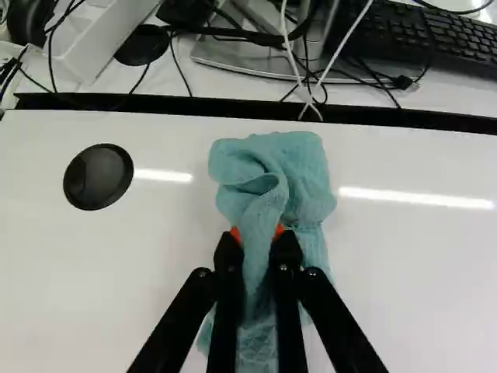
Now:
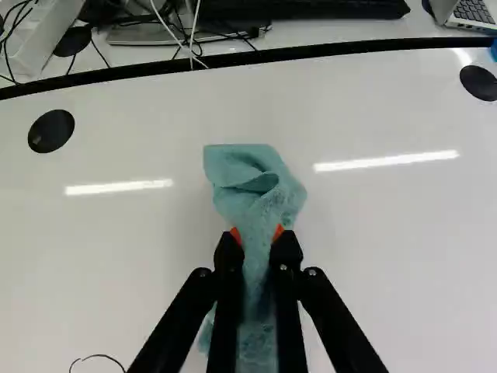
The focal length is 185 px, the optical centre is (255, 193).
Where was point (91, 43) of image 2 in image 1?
[170, 53]
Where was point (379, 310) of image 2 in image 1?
out of view
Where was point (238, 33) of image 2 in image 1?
[378, 80]
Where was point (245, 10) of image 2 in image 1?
[396, 51]
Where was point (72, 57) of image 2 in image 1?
[143, 68]
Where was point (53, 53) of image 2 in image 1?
[114, 56]
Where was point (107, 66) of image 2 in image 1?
[189, 93]
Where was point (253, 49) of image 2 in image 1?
[395, 105]
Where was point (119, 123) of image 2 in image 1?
[198, 186]
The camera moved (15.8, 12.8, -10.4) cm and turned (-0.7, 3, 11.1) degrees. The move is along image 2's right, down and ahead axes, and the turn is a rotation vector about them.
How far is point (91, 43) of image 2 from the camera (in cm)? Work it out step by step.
Match in image 1: (170, 53)
Lens distortion: too large to triangulate
Estimated depth ≈ 37.1 cm
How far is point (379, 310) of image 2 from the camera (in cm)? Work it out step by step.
Match in image 1: out of view, so can't triangulate
Estimated depth ≈ 24.5 cm
